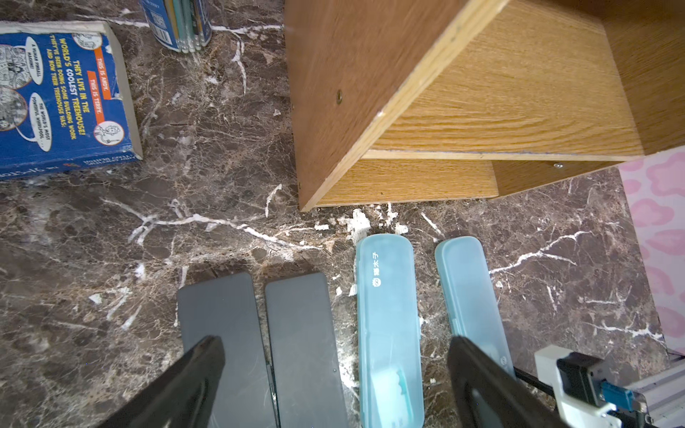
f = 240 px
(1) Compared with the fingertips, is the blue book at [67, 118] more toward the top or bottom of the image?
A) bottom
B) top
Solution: B) top
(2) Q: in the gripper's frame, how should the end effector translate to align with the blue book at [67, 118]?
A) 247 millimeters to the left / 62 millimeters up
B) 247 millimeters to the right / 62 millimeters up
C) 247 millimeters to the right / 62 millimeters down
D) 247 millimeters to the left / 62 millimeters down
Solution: A) 247 millimeters to the left / 62 millimeters up
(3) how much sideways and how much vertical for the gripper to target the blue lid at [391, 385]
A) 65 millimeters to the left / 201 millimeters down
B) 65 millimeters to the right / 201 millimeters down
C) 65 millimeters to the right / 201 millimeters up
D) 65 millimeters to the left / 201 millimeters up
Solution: B) 65 millimeters to the right / 201 millimeters down
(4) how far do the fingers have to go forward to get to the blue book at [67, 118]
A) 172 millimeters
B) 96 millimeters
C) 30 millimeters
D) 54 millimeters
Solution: A) 172 millimeters
